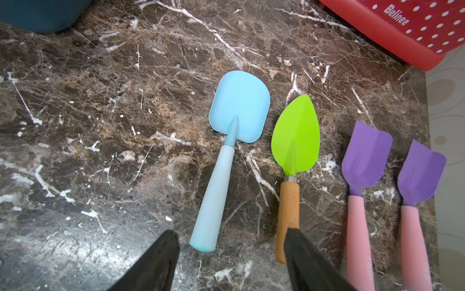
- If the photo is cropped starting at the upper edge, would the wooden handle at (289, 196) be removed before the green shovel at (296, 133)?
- No.
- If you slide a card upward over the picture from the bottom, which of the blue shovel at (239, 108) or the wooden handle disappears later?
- The blue shovel.
